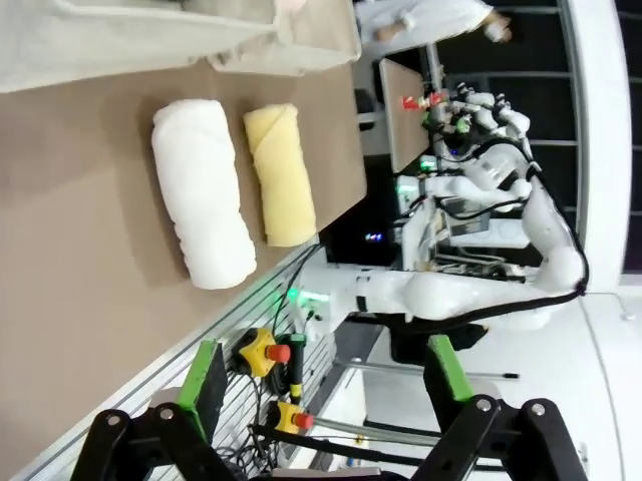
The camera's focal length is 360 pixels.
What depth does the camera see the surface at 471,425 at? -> Approximately 8.4 cm
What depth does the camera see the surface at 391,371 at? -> Approximately 112.7 cm
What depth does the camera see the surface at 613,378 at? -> Approximately 214.4 cm
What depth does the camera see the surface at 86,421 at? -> Approximately 39.8 cm
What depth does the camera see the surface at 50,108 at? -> Approximately 24.7 cm
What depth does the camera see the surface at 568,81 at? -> Approximately 297.0 cm
